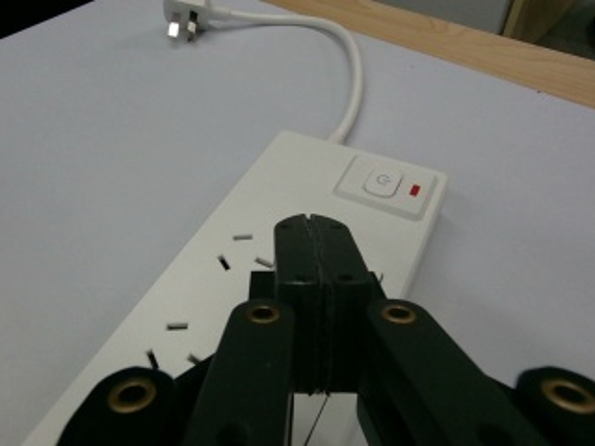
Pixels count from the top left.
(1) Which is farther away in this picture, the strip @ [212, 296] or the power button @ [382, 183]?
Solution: That would be the power button.
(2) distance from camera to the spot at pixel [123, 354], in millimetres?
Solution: 134 millimetres.
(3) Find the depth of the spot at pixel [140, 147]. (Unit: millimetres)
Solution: Its depth is about 245 millimetres.
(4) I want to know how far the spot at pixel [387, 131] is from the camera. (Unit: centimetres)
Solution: Maybe 24 centimetres.
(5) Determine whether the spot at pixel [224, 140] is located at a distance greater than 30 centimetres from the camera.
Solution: no
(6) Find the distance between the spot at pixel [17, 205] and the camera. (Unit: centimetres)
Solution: Around 22 centimetres.
